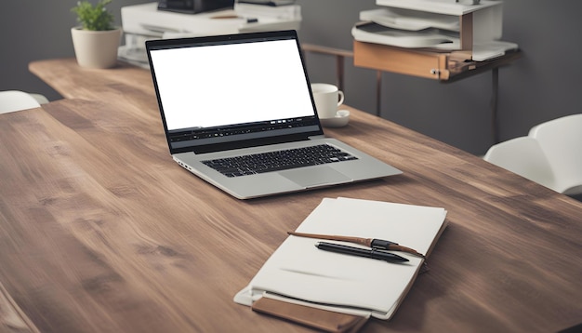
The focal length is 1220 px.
Operator: What is the depth value of the white ceramic mug at pixel (326, 99)? I need it in centimetres. Roughly is fine.
Robot: Around 222 cm.
Operator: Along the viewing direction, how far away is the laptop keyboard at pixel (278, 161)? I need it in centimetres. Roughly is fine.
Robot: Around 198 cm.
Operator: Quick one: depth of the open notebook at pixel (348, 271)? I need it in centimetres. Roughly is fine.
Robot: Around 157 cm.
Operator: What is the distance between the camera and the white plant pot at pixel (96, 46)? I need it in centimetres. Roughly is fine.
Robot: Around 292 cm.
Operator: Not the pixel distance, the real one: how far is the laptop keyboard at pixel (278, 161) from the white plant pot at pixel (96, 46)? I need it in centimetres. Roughly is fine.
Robot: Around 107 cm.
Operator: How far is the laptop at pixel (248, 116) beyond the black pen at pixel (361, 252) as seen from the camera? I need it in centimetres. Roughly is fine.
Robot: Around 48 cm.
